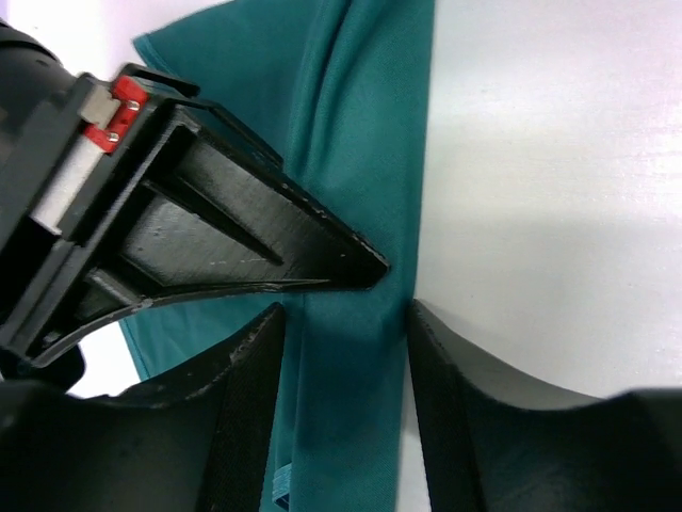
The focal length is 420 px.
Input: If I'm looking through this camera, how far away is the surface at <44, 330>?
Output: ~12.9 centimetres.
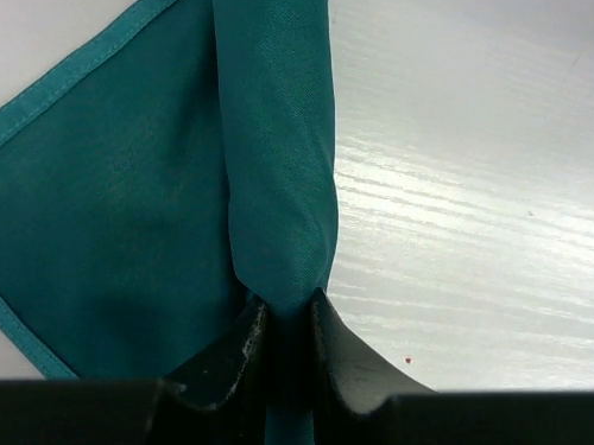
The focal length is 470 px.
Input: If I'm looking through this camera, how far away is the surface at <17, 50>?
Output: ~14.2 centimetres.
